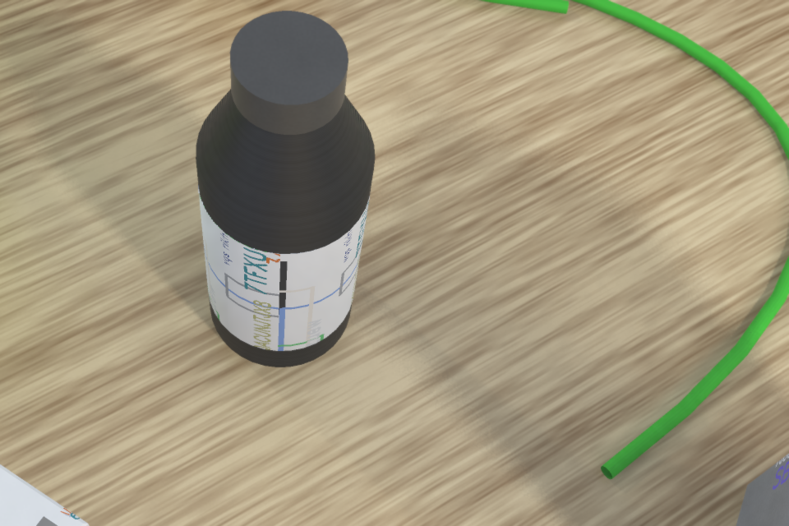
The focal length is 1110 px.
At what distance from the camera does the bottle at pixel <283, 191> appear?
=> approx. 0.300 m
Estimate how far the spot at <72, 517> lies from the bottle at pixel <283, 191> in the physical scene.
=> approx. 0.102 m
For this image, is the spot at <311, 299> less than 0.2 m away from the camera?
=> no
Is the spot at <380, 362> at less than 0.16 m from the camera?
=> no
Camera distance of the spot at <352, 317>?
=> approx. 0.407 m
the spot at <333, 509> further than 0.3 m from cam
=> yes
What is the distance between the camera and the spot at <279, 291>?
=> approx. 0.341 m
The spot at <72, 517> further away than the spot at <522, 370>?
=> no
